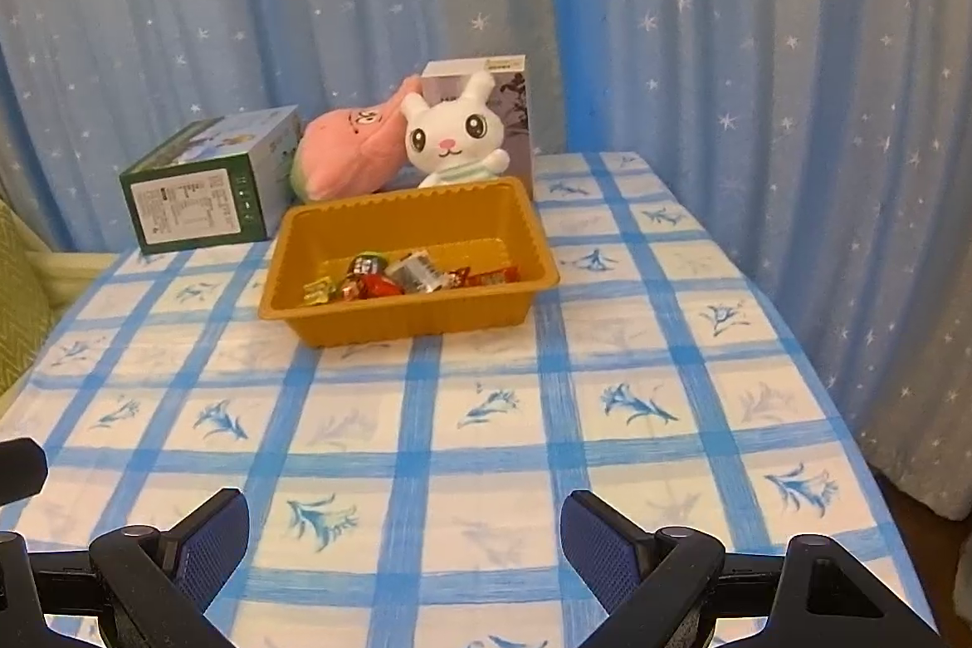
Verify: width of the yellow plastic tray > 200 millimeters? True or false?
True.
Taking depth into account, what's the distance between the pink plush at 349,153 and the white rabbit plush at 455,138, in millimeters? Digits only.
167
